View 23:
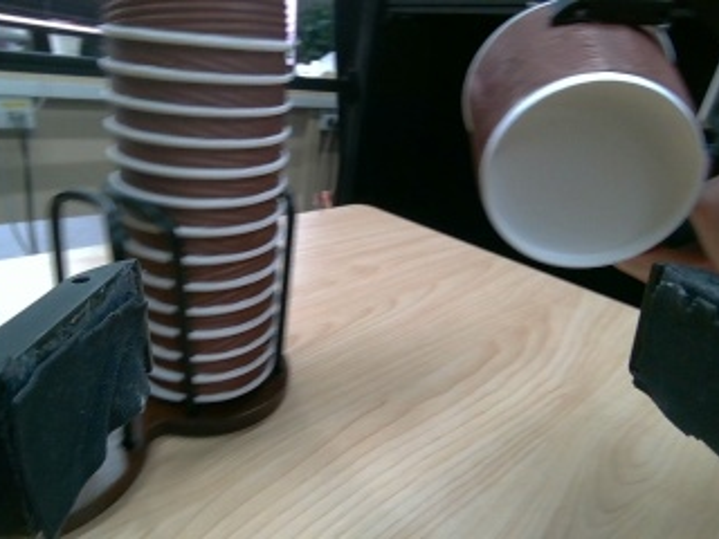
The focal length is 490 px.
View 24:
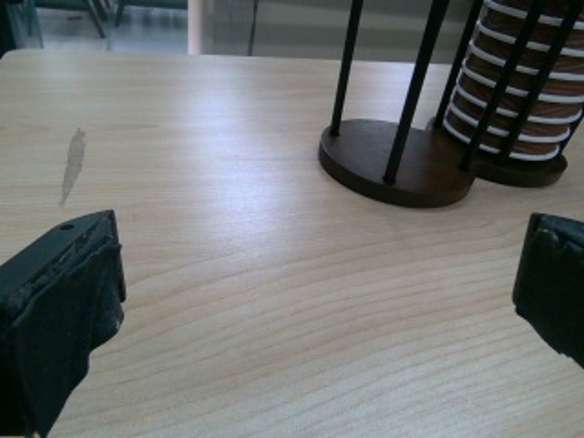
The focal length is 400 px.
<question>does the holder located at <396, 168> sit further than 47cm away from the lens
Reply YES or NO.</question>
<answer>NO.</answer>
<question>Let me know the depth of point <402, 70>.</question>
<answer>51.6cm.</answer>
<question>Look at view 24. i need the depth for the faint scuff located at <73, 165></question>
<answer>23.1cm.</answer>
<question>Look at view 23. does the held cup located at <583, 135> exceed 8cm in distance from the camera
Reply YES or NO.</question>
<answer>YES.</answer>
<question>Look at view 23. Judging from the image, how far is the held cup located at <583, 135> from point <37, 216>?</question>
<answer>155.8cm.</answer>
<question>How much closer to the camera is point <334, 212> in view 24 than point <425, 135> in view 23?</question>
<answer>136.5cm.</answer>
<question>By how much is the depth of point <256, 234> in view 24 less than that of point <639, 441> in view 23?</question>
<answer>11.2cm.</answer>
